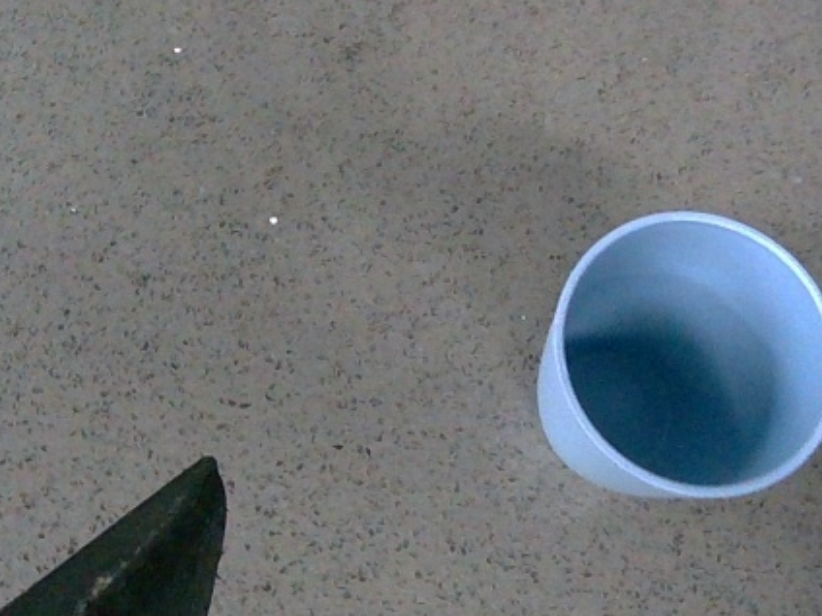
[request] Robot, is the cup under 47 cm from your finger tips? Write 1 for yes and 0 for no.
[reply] 1
